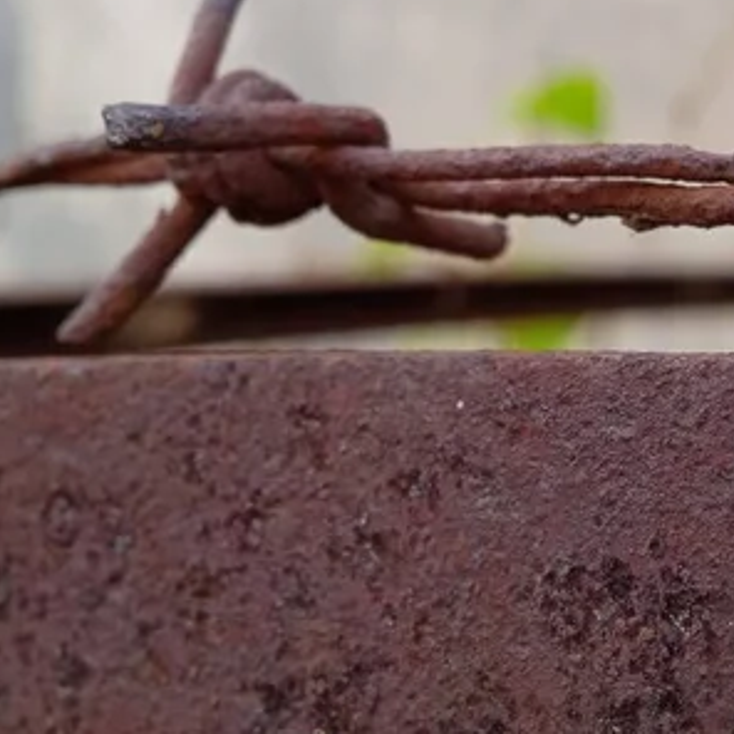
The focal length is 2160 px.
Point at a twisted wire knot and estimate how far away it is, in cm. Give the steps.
Position in the image: (246, 167)
Edges: (221, 78), (264, 224)
Size in the image = sqrt((264 - 221)**2 + (224 - 78)**2) = 152 px
Real size ~ 1.0 cm
Depth = focal length * real size / size in the image = 2160 * 1.0 / 152 = 14.2 cm
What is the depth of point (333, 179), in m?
0.145
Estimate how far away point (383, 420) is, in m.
0.134
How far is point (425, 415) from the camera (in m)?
0.133
